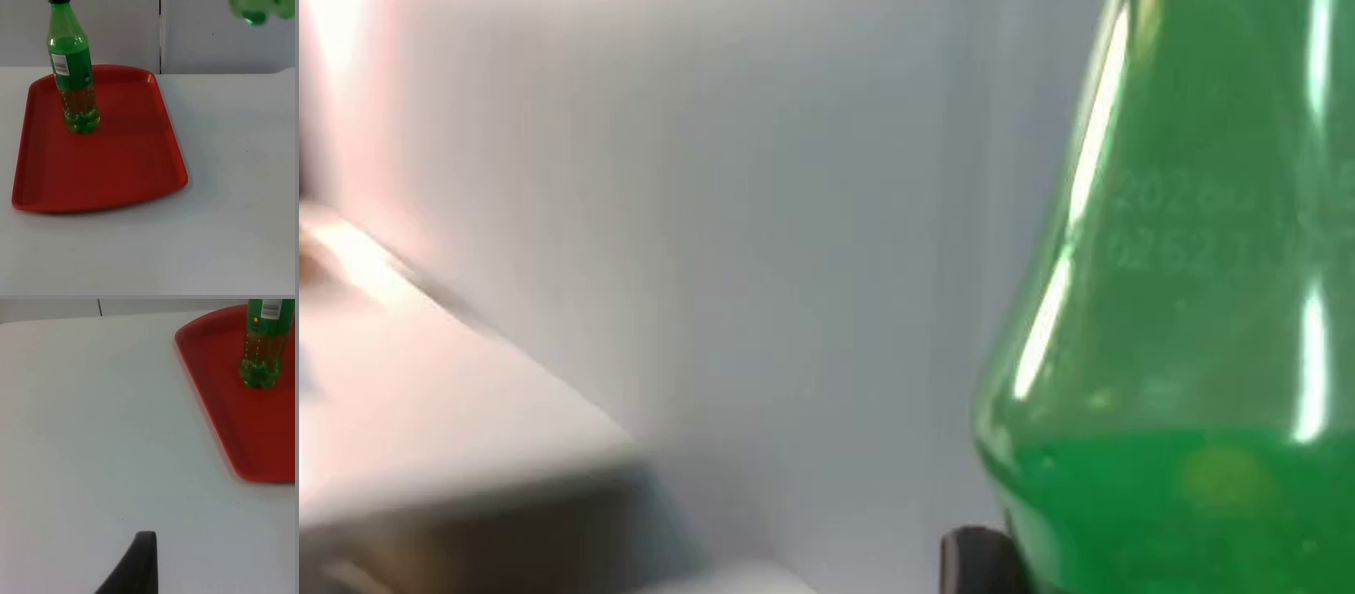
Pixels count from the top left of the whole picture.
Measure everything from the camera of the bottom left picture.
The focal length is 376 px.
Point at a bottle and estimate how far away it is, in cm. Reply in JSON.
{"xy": [263, 344], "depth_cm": 52.8}
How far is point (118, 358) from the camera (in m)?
0.650
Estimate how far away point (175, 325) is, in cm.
71.2
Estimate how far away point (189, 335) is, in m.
0.668
